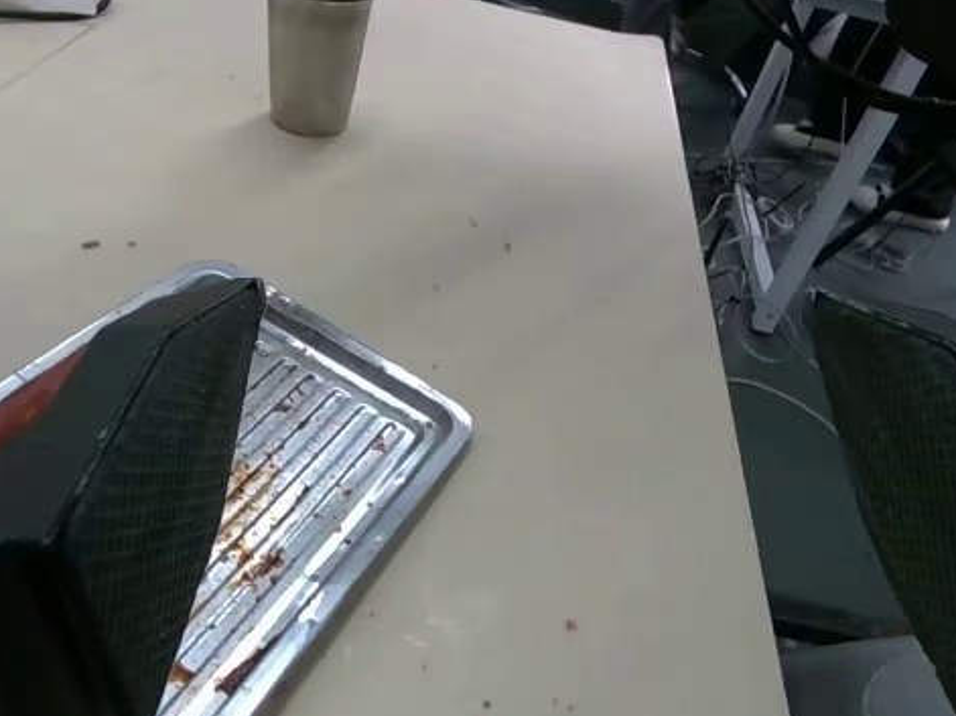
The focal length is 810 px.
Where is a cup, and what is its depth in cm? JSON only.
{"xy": [321, 5], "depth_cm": 41.1}
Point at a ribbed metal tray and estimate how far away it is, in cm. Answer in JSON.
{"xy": [348, 441], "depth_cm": 28.1}
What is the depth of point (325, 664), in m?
0.22
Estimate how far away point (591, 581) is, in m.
0.26
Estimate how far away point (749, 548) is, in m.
0.28
